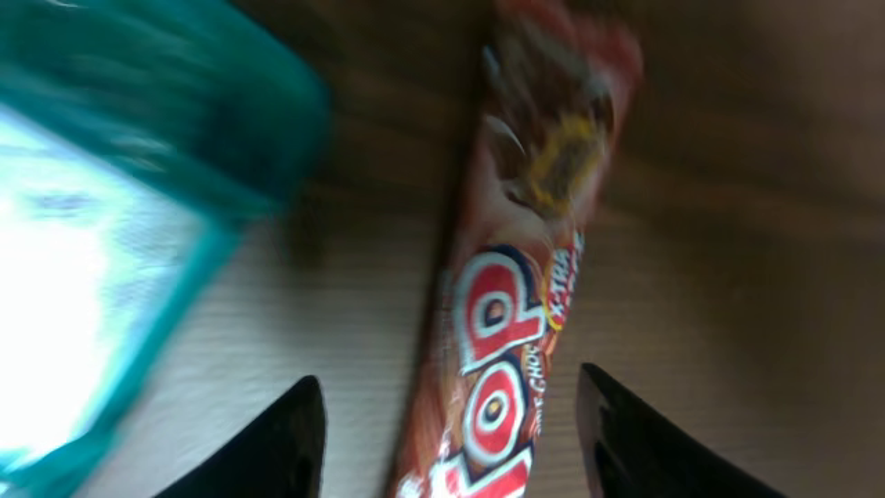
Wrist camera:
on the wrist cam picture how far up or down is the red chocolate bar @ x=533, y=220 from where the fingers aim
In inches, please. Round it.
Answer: 1 inch up.
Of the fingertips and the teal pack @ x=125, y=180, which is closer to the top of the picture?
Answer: The teal pack @ x=125, y=180 is nearer the top of the picture than the fingertips.
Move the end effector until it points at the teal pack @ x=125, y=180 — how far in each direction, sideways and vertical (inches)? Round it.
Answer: 3 inches left and 2 inches up.
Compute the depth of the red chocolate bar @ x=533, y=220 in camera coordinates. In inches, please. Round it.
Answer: 5 inches.
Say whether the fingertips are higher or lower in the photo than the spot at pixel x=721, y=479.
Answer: The fingertips are higher in the photo.
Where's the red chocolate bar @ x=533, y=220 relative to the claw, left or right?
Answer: Right.
